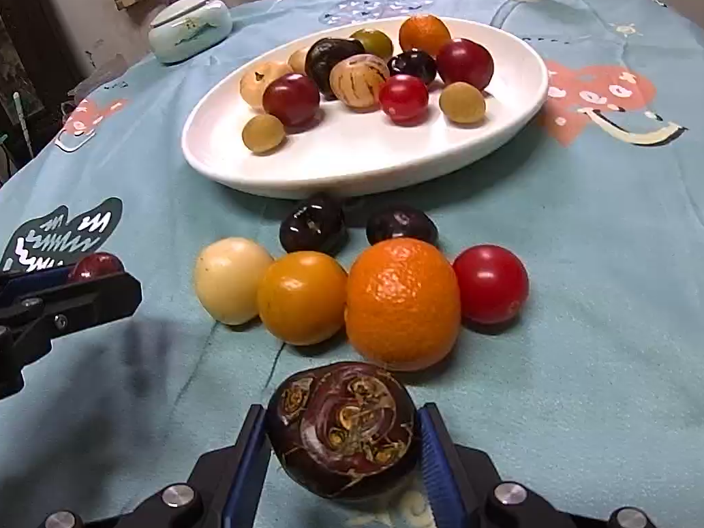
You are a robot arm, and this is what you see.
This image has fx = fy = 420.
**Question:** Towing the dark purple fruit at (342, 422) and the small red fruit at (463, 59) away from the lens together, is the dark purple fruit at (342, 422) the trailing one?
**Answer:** yes

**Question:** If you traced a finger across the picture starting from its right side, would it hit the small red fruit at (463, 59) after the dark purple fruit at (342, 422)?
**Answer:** no

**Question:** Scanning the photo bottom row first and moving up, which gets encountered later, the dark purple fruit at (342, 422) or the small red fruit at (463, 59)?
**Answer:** the small red fruit

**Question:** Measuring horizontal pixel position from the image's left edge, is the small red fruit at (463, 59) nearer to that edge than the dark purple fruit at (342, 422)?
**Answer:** no

